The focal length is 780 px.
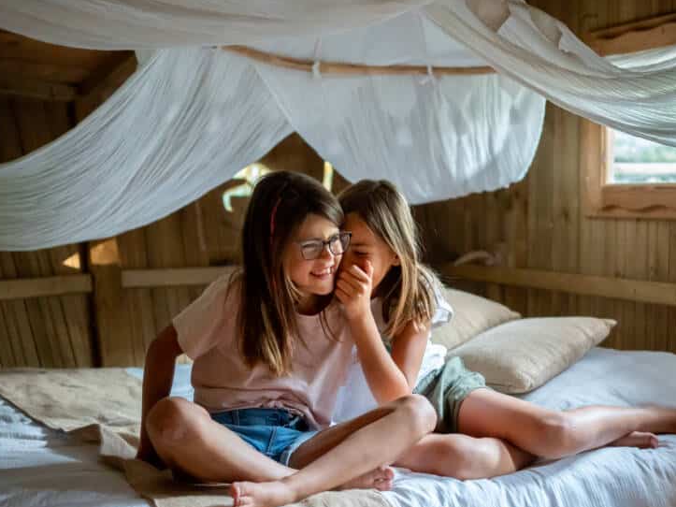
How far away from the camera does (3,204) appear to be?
2398 millimetres

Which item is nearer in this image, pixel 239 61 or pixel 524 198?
pixel 239 61

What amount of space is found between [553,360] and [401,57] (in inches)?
44.3

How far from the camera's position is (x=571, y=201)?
313cm

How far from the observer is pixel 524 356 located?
2.34 meters

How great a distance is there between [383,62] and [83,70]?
56.3 inches

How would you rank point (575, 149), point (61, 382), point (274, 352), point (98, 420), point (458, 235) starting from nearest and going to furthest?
1. point (274, 352)
2. point (98, 420)
3. point (61, 382)
4. point (575, 149)
5. point (458, 235)

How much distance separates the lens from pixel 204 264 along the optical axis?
3859mm

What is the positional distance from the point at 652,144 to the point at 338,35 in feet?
4.17

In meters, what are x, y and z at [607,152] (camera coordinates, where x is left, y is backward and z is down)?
(-1.05, -3.00, -0.40)

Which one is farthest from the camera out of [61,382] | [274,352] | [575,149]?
[575,149]

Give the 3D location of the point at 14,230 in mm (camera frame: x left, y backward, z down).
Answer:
(1020, -2497, -72)

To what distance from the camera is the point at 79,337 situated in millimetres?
3586

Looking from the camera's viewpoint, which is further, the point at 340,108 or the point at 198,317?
the point at 340,108

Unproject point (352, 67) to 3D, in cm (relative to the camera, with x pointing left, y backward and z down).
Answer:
(-5, -262, -62)

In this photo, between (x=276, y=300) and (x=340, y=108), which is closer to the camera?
(x=276, y=300)

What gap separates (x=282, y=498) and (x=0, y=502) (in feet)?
1.70

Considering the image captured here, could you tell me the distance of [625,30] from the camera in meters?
2.85

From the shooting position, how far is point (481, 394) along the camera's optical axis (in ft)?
6.29

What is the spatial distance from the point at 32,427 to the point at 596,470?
4.71 ft

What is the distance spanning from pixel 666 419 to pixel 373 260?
0.88 meters

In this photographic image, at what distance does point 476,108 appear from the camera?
275 centimetres

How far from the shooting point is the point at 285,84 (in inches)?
98.2
